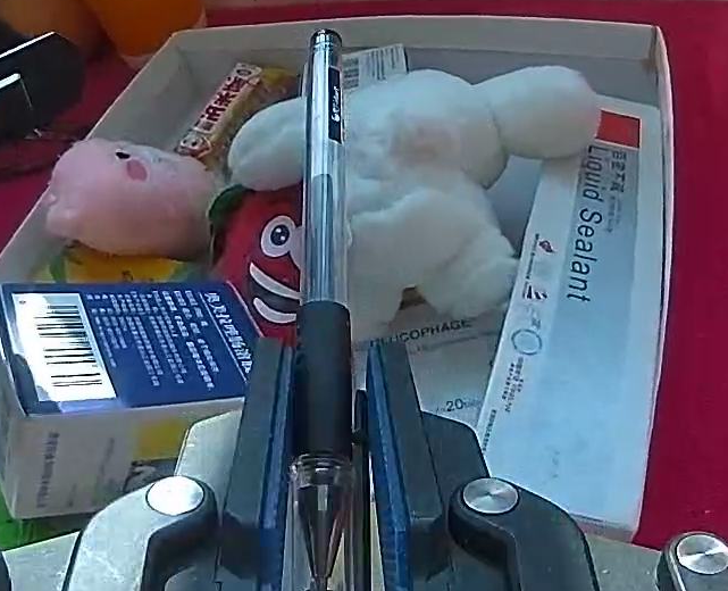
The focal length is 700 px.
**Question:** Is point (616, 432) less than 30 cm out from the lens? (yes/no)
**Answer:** Yes.

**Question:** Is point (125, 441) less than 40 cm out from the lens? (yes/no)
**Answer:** Yes.

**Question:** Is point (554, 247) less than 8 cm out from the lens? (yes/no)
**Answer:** No.

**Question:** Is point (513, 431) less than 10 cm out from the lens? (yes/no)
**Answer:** No.

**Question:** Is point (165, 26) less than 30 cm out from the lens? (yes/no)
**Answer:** No.

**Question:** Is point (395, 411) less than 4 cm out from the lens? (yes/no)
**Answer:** No.

